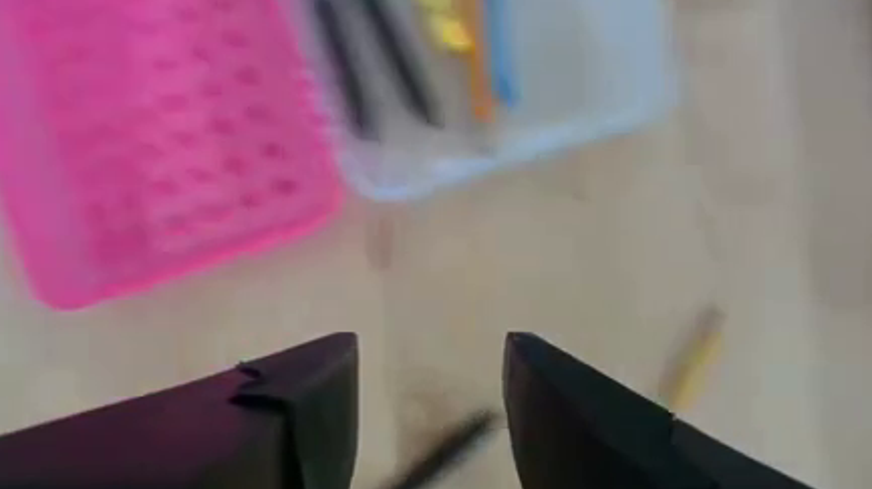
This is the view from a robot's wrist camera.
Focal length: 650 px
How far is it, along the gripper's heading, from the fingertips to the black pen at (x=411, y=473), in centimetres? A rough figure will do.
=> approx. 14 centimetres
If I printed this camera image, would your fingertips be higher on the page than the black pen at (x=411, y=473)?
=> yes
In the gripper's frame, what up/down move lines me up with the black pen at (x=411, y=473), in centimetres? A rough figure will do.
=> 13 centimetres down
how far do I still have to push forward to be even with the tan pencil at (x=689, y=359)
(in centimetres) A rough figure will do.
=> approx. 15 centimetres
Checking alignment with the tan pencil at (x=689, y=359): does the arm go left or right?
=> right
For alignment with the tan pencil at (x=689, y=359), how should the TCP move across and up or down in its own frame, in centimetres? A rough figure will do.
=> 14 centimetres right, 9 centimetres down
